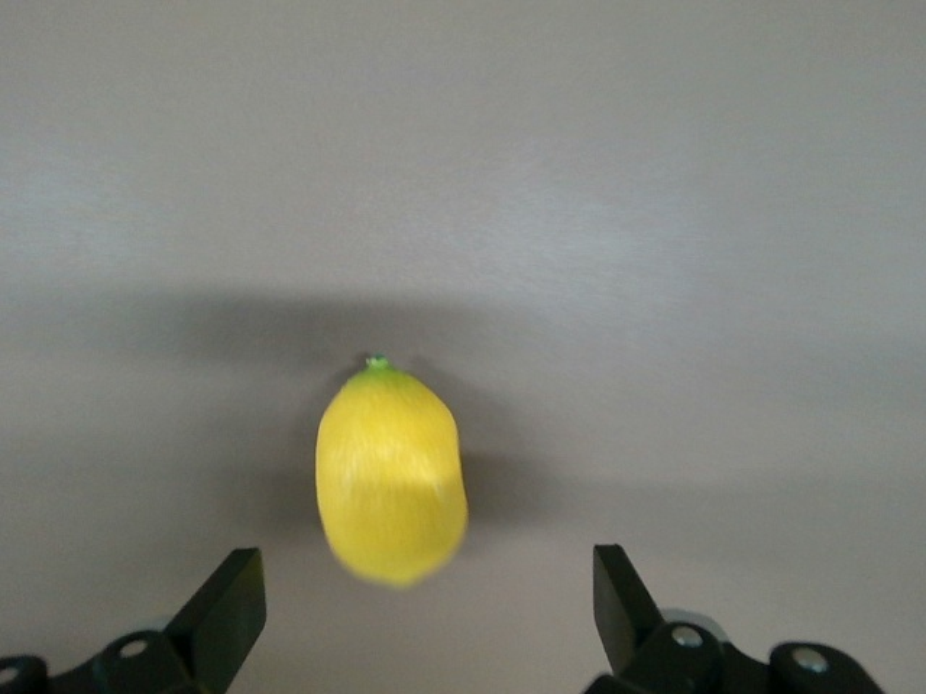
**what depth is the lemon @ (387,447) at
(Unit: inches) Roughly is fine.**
9in.

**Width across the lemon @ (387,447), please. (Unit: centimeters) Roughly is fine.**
About 6cm, judging by the image.

